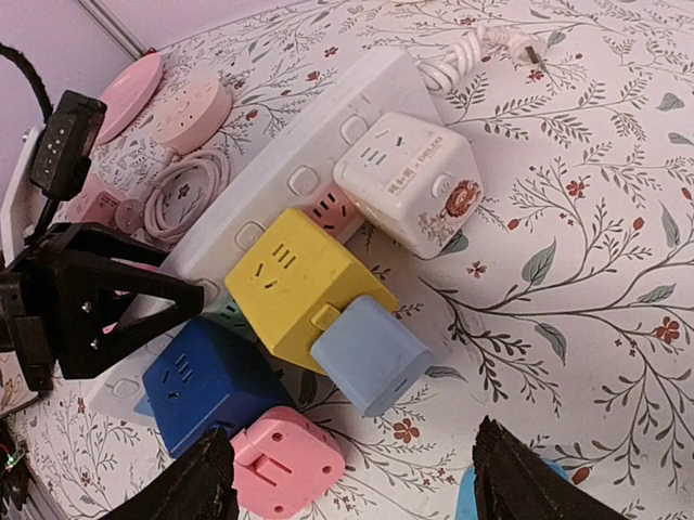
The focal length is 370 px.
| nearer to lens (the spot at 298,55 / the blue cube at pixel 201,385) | The blue cube at pixel 201,385 |
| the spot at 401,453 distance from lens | 18 cm |
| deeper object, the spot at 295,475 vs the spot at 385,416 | The spot at 385,416 |
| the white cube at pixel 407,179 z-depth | 17 cm |
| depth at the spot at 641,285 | 17 cm |
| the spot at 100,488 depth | 24 cm |
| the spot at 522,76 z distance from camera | 25 cm |
